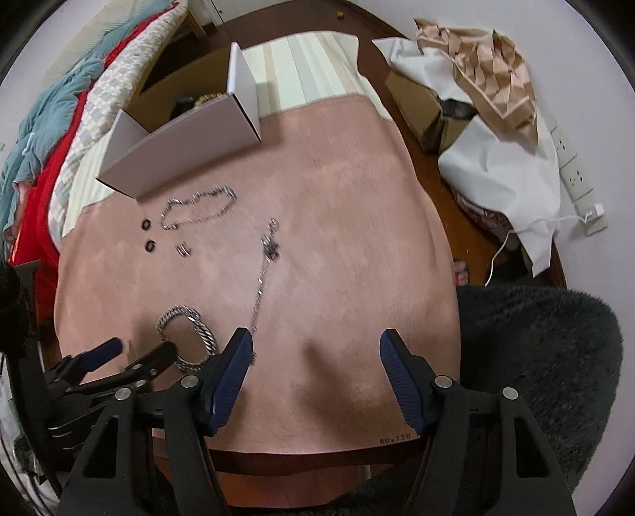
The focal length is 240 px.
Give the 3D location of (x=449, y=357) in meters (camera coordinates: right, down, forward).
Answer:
(0.101, 0.066, 0.157)

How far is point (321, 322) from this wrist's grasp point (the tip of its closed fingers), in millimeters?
49

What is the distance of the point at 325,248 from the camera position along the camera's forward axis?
0.613 ft

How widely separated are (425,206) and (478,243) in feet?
1.71

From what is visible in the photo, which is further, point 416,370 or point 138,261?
point 138,261

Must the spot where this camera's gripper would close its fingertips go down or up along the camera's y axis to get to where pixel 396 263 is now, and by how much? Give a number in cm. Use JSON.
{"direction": "up", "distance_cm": 4.1}

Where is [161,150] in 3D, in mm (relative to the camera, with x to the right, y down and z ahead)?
(-149, -116, 182)

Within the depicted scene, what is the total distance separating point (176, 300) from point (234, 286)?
6.6cm

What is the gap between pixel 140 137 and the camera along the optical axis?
0.24m

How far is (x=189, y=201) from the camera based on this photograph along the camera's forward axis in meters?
0.22

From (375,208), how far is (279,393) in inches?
6.48

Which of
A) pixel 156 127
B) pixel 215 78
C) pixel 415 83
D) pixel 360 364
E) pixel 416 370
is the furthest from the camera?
pixel 415 83

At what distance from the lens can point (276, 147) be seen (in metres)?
0.21

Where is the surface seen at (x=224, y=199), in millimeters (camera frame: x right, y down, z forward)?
(-85, -66, 212)

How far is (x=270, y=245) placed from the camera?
195mm

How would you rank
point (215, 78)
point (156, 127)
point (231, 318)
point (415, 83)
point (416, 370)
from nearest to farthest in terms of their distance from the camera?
point (416, 370) → point (231, 318) → point (215, 78) → point (156, 127) → point (415, 83)

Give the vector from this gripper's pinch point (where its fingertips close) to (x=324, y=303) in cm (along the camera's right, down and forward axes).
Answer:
(0.6, -1.1, 5.1)

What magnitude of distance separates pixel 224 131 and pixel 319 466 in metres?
0.31

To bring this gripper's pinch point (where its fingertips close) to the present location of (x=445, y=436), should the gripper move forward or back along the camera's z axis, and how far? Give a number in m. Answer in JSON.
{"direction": "back", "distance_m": 0.083}

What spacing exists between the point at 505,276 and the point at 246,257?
0.67 meters

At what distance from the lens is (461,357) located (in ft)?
0.53

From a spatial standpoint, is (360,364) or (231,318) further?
(231,318)

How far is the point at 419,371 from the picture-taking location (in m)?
0.08

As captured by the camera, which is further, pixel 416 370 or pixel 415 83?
pixel 415 83

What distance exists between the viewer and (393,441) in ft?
0.49

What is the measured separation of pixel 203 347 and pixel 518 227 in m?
0.60

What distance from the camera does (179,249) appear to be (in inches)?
8.31
